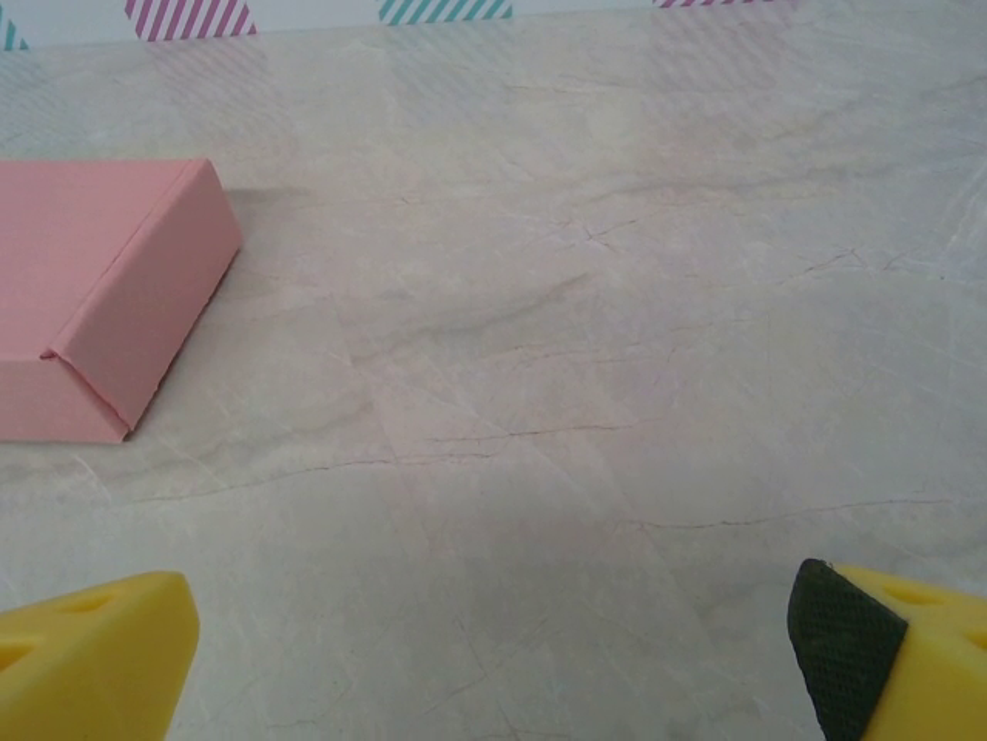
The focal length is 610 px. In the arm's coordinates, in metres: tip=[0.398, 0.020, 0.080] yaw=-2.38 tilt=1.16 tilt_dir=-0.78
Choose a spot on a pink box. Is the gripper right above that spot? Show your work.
Pink box: at (117, 250)
Where the gripper would land: (520, 702)
Error right in the image: about -0.128 m
Error up in the image: about 0.130 m
Image right, in the arm's axes = (cos(yaw), sin(yaw)) = (cos(-2.38), sin(-2.38)) = (-0.724, -0.690)
Image up, in the arm's axes = (-sin(yaw), cos(yaw)) = (0.690, -0.724)
Move = error right * image right + error up * image up = -0.128 * (-0.724, -0.690) + 0.130 * (0.690, -0.724) = (0.182, -0.006) m
New position = tip + move = (0.398, 0.020) + (0.182, -0.006) = (0.580, 0.014) m
Length of the move = sqrt(0.182^2 + (-0.006)^2) = 0.182 m
Lined up (within 0.02 m)? 0.182 >= 0.02, so no
